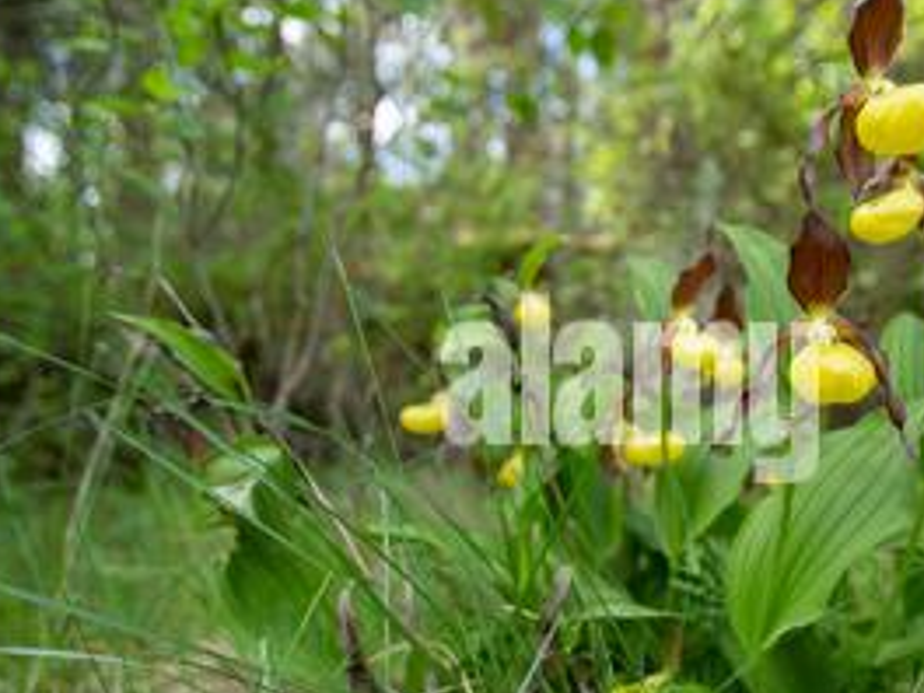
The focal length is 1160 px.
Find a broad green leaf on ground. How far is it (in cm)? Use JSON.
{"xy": [817, 533], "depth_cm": 46.7}
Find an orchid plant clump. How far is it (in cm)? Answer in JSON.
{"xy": [855, 456], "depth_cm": 48.0}
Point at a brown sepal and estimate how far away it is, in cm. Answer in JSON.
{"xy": [880, 15], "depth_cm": 42.2}
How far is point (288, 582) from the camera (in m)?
0.516
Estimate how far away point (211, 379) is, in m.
0.485
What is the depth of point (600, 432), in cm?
50.0
